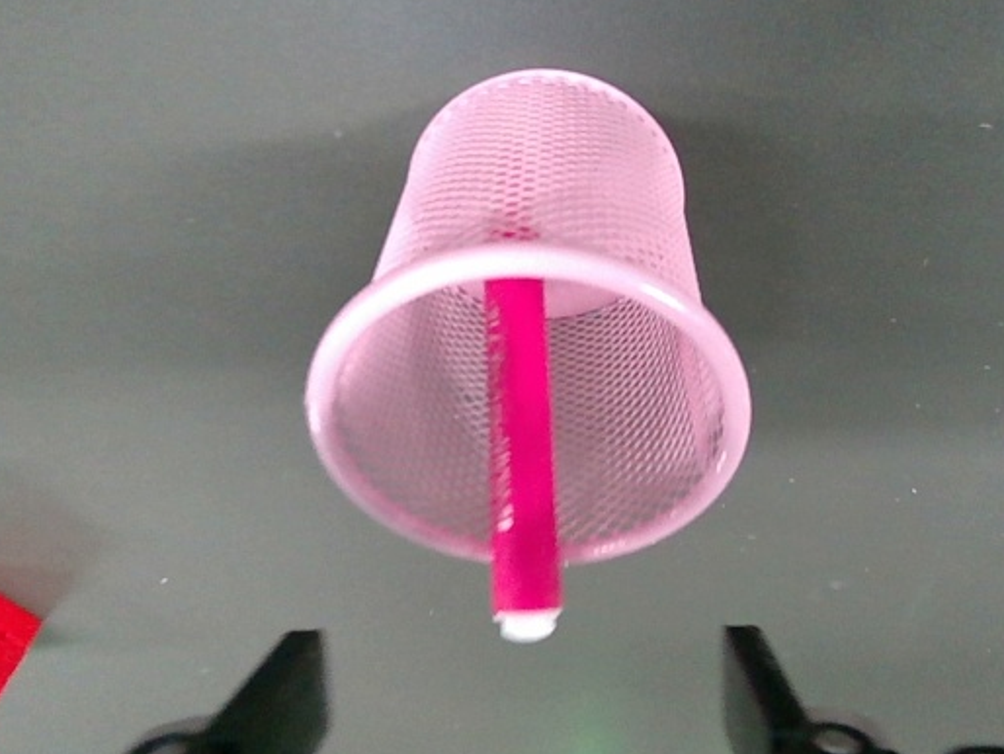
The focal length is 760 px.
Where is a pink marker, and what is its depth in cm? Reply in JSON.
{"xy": [522, 448], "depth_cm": 16.4}
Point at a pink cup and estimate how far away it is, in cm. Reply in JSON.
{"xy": [618, 194], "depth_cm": 15.6}
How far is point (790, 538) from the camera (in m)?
0.337
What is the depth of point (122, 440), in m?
0.297
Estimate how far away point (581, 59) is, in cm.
19.9
